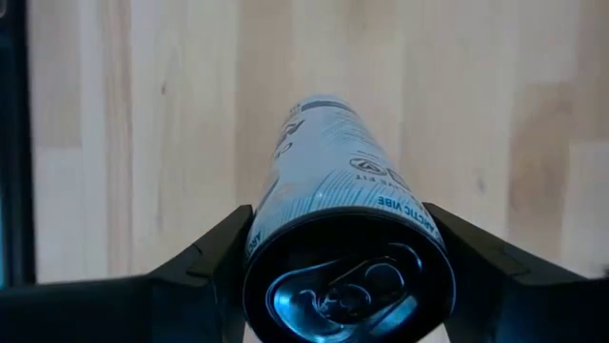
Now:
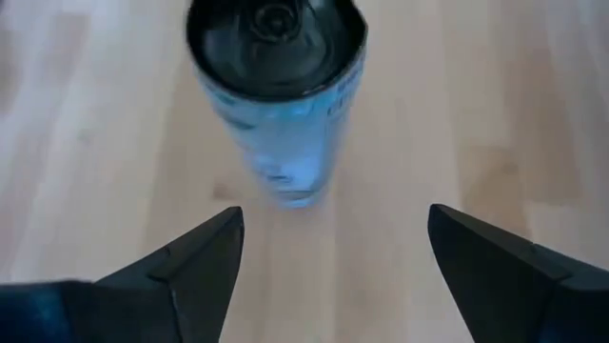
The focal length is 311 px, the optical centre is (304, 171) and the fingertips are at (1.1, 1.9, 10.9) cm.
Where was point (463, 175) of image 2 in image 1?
[517, 114]
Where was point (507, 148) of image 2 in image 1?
[569, 83]
